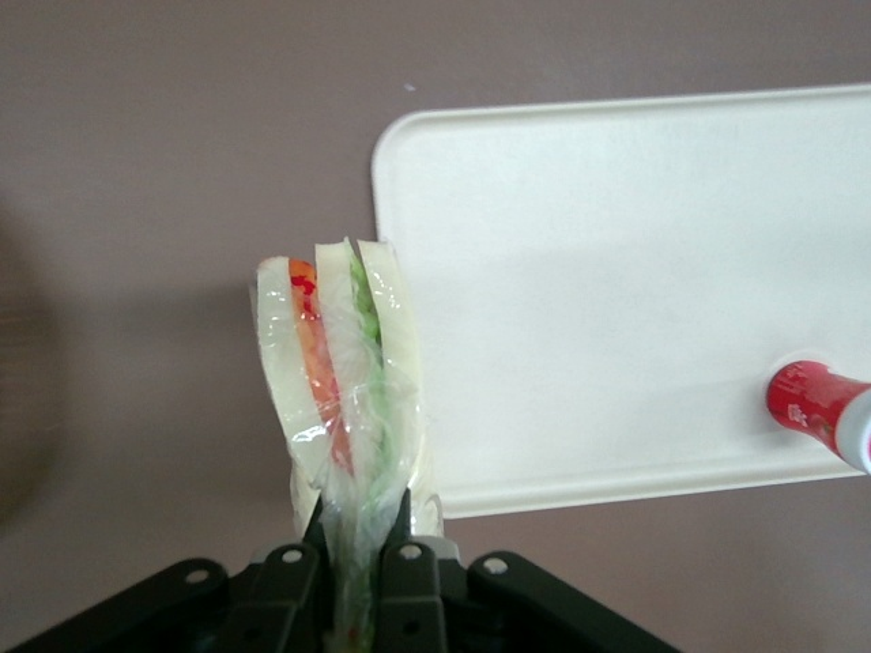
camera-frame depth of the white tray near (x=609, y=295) 35.2 cm
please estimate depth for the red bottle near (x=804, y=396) 34.3 cm
